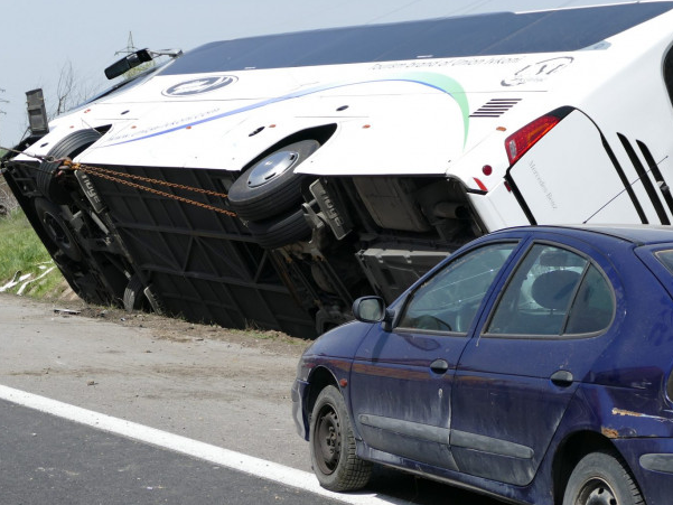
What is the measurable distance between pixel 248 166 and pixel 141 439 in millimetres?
4556

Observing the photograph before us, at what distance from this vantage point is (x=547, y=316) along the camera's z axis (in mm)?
5123

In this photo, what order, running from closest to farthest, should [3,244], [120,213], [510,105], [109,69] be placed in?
[510,105]
[120,213]
[109,69]
[3,244]

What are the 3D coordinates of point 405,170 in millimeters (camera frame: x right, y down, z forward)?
(568, -669, 9986)

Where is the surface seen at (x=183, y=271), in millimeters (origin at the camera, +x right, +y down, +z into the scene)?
(-1784, 222, 14226)

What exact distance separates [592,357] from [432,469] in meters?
1.31

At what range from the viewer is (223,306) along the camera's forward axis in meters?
14.2

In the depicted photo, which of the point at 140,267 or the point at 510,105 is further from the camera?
the point at 140,267

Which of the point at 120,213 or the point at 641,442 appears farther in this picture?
the point at 120,213

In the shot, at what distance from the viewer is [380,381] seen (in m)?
6.06

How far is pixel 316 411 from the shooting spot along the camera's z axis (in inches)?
266

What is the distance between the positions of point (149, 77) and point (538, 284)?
39.2 ft

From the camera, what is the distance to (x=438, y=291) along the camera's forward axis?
237 inches

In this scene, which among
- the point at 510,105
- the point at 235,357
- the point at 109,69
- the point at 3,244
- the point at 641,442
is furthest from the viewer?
the point at 3,244

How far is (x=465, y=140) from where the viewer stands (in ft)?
32.5

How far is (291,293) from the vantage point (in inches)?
496

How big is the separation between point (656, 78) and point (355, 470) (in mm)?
5613

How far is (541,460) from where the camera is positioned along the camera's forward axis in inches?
193

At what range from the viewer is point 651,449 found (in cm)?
436

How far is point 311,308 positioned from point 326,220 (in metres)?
1.74

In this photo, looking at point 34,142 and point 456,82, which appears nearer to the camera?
point 456,82

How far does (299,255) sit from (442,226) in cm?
218

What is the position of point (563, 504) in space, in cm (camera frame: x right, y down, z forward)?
(90, 100, 482)
